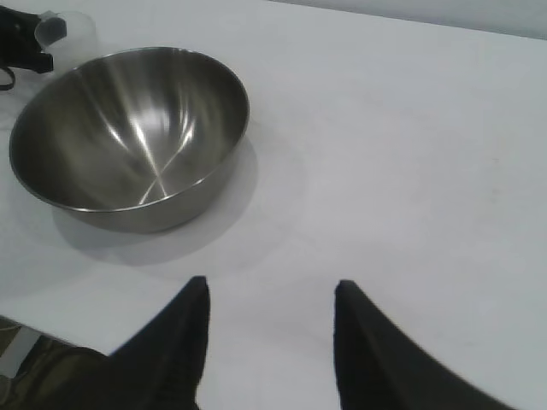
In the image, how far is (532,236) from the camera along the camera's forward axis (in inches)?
14.13

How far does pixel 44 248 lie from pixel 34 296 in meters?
0.043

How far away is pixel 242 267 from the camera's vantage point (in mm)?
349

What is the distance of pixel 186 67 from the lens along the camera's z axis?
15.95 inches

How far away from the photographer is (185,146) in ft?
1.377

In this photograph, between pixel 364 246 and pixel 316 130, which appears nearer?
pixel 364 246

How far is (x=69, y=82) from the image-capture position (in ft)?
1.258

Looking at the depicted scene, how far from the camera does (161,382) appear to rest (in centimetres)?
7.1

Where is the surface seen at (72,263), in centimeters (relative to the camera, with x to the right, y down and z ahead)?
(-16.5, 5.5, 35.7)

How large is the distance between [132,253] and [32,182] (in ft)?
0.298

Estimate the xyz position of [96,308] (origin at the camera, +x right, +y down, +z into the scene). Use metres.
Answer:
(-0.135, 0.085, 0.331)

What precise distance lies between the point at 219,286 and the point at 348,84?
0.908 feet

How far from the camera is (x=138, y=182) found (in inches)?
15.77

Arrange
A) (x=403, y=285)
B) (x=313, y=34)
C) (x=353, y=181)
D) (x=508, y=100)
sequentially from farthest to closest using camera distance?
(x=313, y=34) → (x=508, y=100) → (x=353, y=181) → (x=403, y=285)

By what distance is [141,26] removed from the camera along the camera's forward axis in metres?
0.581

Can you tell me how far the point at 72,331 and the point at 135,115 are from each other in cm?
20.3

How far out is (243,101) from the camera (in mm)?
367

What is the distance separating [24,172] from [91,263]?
0.087 m

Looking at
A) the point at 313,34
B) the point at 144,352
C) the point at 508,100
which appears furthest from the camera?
the point at 313,34

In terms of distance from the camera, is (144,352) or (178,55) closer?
(144,352)

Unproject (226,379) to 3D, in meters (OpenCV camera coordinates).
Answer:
(-0.034, 0.124, 0.296)

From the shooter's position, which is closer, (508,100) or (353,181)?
(353,181)

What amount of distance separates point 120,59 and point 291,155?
18.0 centimetres
